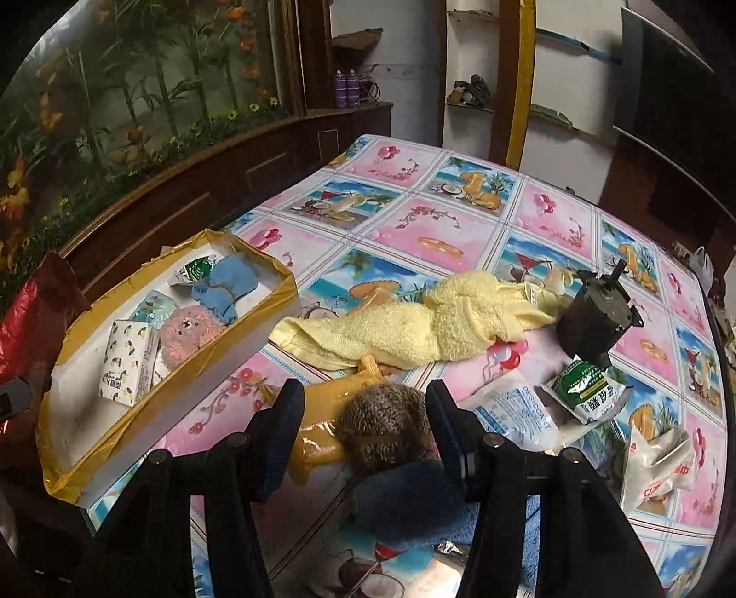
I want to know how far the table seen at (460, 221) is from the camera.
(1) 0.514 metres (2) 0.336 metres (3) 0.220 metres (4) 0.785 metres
(2) 0.336 metres
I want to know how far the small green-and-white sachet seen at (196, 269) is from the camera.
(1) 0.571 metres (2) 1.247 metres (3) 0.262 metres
(3) 0.262 metres
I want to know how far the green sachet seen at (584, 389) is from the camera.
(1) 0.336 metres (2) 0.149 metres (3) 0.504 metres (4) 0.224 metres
(2) 0.149 metres
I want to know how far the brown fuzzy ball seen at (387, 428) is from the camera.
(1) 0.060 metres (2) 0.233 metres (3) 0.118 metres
(3) 0.118 metres
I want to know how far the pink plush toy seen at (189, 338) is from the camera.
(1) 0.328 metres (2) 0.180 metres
(2) 0.180 metres
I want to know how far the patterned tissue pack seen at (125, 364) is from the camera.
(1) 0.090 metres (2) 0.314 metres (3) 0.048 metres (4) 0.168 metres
(4) 0.168 metres
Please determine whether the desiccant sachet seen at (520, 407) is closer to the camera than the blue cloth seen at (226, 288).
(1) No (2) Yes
(2) Yes
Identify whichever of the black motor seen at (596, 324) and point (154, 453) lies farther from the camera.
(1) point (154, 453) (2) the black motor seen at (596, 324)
(2) the black motor seen at (596, 324)
